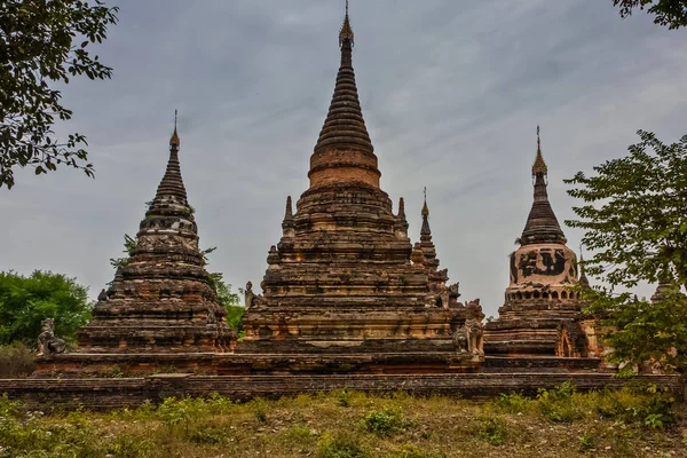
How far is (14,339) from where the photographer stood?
36094 millimetres

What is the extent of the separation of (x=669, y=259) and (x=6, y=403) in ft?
43.8

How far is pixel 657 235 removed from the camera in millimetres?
10742

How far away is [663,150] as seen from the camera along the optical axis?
11.7m

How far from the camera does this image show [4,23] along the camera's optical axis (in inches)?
296

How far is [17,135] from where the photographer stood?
25.7 ft

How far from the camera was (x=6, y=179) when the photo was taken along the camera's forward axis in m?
7.73

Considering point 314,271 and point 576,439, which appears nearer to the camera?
point 576,439

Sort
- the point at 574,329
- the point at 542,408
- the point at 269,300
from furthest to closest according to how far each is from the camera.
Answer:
the point at 574,329, the point at 269,300, the point at 542,408

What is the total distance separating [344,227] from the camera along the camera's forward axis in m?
21.1

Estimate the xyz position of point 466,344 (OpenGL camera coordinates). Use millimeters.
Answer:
(3511, -3282, -17594)

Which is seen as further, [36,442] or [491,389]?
[491,389]

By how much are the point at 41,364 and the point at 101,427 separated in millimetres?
12389

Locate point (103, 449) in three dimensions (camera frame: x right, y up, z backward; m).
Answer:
(-3.65, -3.36, -9.39)

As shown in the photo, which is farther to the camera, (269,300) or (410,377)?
(269,300)

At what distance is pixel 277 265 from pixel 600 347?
17057 mm

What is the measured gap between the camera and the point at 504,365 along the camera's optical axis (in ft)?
73.6

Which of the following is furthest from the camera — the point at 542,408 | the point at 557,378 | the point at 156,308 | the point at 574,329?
the point at 574,329

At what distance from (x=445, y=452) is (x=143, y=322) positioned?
52.2 feet

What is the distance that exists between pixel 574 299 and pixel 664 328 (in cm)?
2134

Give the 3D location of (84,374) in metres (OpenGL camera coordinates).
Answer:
(-8.75, -4.93, -20.81)

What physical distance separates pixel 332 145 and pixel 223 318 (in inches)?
381

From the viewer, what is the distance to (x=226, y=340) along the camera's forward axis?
933 inches
